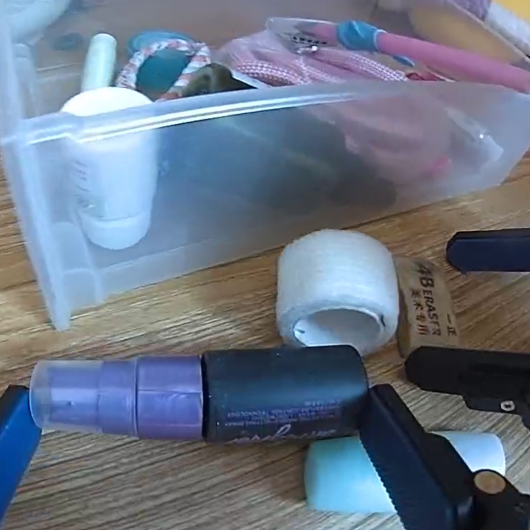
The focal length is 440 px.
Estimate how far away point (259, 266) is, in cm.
16.3
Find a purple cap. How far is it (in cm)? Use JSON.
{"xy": [151, 396], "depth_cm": 10.5}
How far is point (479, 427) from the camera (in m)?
0.133
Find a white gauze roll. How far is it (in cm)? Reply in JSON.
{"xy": [335, 278], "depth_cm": 11.9}
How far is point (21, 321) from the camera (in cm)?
13.7
